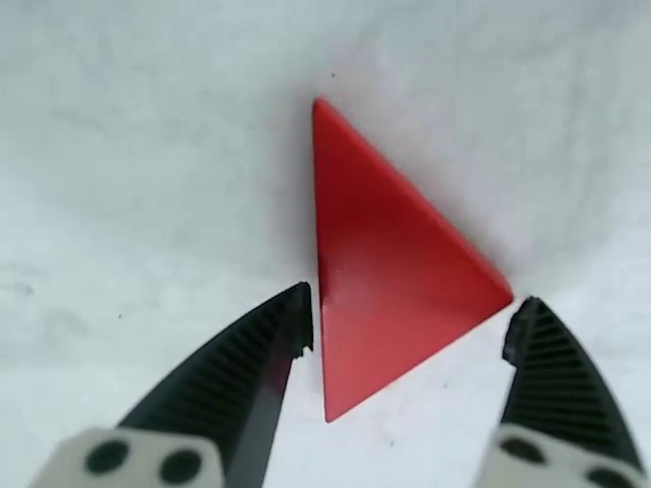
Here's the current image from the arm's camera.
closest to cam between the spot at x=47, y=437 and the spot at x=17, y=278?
the spot at x=17, y=278

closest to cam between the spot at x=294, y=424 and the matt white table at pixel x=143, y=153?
the matt white table at pixel x=143, y=153

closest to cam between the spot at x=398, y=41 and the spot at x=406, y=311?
the spot at x=398, y=41

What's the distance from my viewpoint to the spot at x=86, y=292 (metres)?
0.135 m

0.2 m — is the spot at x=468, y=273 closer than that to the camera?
yes

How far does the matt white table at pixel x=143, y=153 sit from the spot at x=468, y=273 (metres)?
0.088 m

